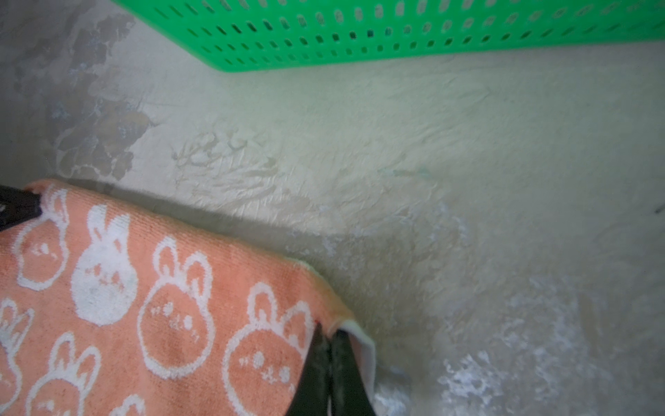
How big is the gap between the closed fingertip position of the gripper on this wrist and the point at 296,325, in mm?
24

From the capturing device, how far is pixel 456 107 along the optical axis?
11.8 cm

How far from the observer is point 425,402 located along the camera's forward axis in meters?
0.103

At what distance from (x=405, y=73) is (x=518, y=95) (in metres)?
0.055

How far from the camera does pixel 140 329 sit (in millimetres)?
136

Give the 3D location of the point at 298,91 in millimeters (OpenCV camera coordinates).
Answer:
(-18, -63, 138)

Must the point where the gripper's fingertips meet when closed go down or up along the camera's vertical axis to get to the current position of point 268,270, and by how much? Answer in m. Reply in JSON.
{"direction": "up", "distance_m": 0.020}

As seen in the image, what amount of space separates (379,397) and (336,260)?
0.060m

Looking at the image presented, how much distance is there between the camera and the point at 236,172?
0.140 meters

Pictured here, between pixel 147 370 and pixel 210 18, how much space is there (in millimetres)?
171

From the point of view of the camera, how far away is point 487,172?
0.111 metres

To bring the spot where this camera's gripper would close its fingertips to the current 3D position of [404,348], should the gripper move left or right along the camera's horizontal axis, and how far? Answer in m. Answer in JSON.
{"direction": "right", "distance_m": 0.036}

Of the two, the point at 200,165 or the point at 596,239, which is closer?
the point at 596,239

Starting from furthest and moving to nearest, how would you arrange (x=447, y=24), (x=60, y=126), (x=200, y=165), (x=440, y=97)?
(x=60, y=126), (x=200, y=165), (x=440, y=97), (x=447, y=24)

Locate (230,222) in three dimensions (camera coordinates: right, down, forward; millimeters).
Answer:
(-57, 9, 136)

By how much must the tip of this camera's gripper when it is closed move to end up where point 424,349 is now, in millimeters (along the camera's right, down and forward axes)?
(44, 11, 12)

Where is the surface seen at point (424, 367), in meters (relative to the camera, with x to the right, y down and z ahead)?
(0.043, 0.068, 0.105)

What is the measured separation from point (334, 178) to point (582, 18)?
0.114 metres

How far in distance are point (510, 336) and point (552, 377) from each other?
0.019 m

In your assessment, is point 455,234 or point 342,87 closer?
point 455,234

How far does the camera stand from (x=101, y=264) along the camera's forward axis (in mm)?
148

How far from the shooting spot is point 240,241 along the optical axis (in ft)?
0.427

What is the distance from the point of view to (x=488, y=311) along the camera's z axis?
0.337 feet

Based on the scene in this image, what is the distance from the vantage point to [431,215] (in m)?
0.113

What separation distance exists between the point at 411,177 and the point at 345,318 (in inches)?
2.73

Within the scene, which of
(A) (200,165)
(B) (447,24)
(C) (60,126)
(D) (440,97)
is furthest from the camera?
(C) (60,126)
